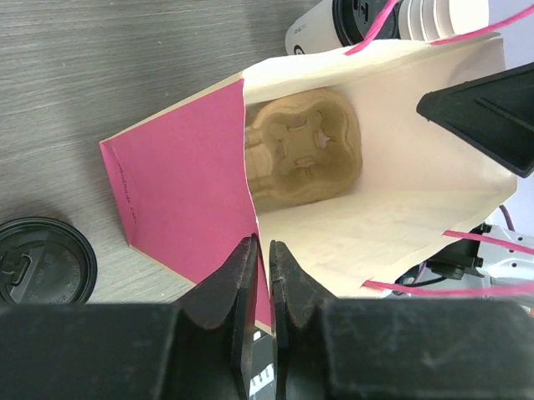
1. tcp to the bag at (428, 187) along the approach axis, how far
roughly 121 millimeters
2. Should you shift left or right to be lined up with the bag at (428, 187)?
right
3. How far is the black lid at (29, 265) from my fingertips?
roughly 238 millimeters
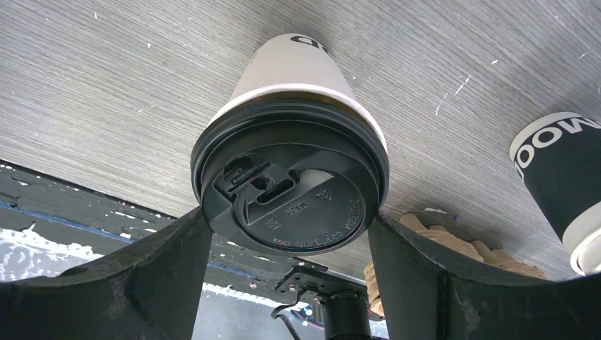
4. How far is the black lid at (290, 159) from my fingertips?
roughly 43 millimeters
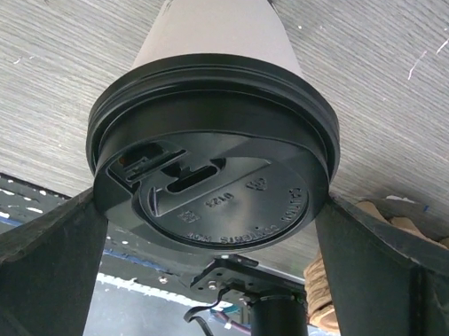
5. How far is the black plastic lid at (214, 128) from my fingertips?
roughly 54 millimeters
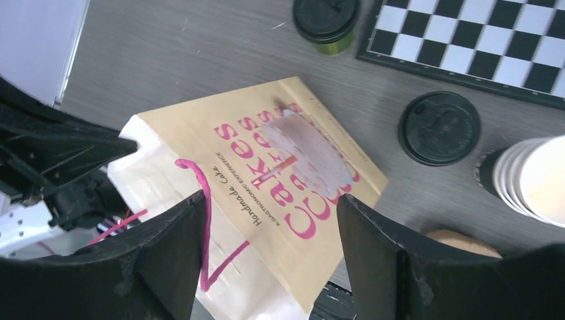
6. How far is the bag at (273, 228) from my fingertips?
roughly 92 millimeters
